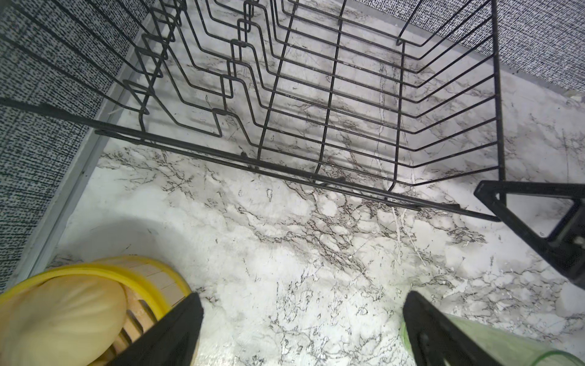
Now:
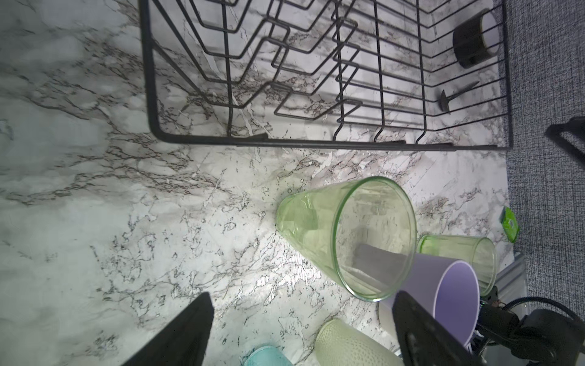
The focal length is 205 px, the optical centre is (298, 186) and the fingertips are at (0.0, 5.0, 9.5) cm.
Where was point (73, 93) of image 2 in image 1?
[304, 183]
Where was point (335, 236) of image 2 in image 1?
out of view
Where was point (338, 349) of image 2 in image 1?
out of view
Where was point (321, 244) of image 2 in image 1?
out of view
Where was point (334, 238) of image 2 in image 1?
out of view
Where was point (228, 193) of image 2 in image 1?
[369, 281]
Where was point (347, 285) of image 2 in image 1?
out of view
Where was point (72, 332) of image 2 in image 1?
[245, 340]
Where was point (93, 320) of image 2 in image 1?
[258, 338]
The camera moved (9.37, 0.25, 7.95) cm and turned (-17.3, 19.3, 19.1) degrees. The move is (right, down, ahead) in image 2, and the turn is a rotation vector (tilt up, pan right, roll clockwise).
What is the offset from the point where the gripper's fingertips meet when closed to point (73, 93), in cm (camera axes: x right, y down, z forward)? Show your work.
Match in image 1: (304, 183)
Lens distortion: small
Corrected for the turn = (304, 183) rotated by (17.3, -19.3, -19.1) degrees = (219, 128)
Parallax in x = 219 - 73 = 146 px
Pixels from centre = 219 - 298 = -79 px
Depth = (focal length · move right - pixels from centre · move ahead) / parallax = (205 · 9.37 - (-79) · 7.95) / 146 = (1920.85 - (-628.05)) / 146 = 2548.9 / 146 = 17.5 cm
Right of the camera ≈ -19.3 cm
Down from the camera ≈ -7.5 cm
Offset = (right, down, depth) - fingertips = (-19.3, -7.5, 17.5) - (0.0, 5.0, 9.5) = (-19.3, -12.5, 8.0) cm
Between the fingers? no
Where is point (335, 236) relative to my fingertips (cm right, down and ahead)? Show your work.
Match in image 1: out of view, so can't triangulate
Depth by eye ≈ 12.7 cm
Right of the camera ≈ 2.3 cm
Down from the camera ≈ 2.9 cm
Offset = (right, down, depth) - fingertips = (2.3, 2.9, 12.7) - (0.0, 5.0, 9.5) = (2.3, -2.1, 3.2) cm
Between the fingers? no
